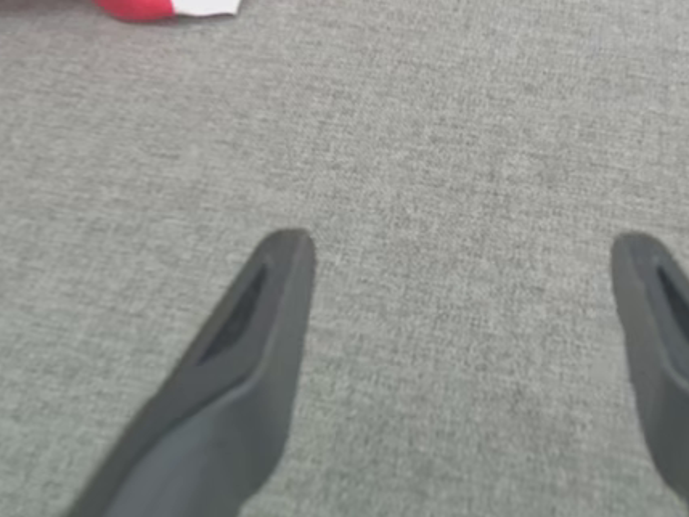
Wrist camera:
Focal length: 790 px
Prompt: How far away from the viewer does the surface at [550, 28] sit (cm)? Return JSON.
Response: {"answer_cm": 20.2}

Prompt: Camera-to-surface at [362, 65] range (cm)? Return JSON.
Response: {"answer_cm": 19.8}

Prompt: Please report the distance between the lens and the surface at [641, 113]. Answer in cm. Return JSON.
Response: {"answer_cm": 18.0}

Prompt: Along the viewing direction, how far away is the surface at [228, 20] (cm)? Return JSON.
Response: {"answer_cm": 21.5}

